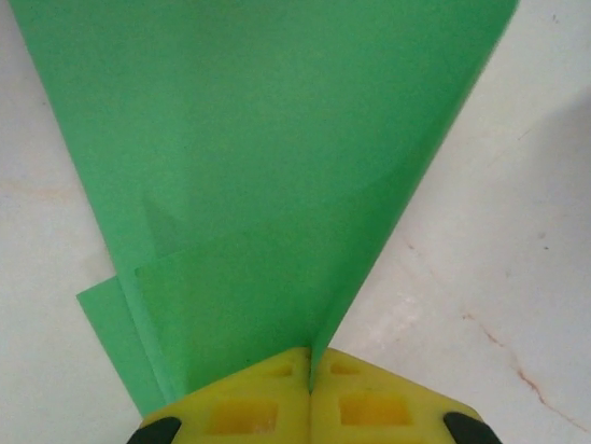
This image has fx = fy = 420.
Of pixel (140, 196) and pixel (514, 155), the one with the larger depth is pixel (514, 155).
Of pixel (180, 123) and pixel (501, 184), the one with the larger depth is pixel (501, 184).
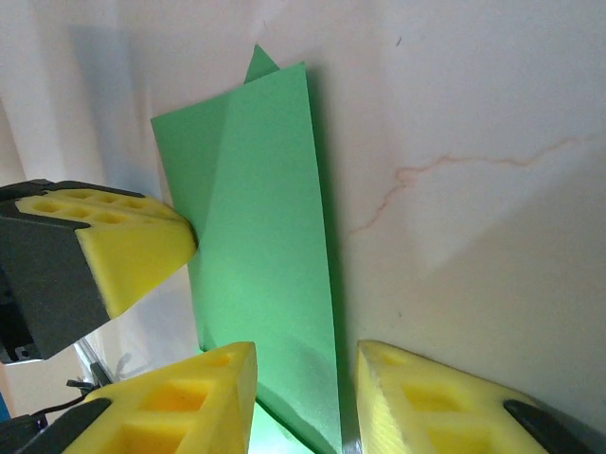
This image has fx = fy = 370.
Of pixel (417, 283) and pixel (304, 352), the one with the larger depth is pixel (304, 352).
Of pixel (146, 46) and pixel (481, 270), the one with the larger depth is pixel (146, 46).
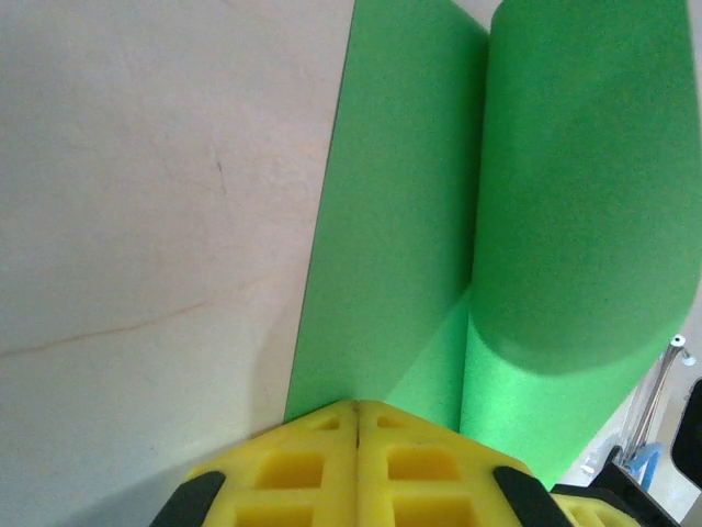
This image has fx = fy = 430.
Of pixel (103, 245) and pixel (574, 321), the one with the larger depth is pixel (574, 321).
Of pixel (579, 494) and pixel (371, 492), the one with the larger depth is pixel (579, 494).
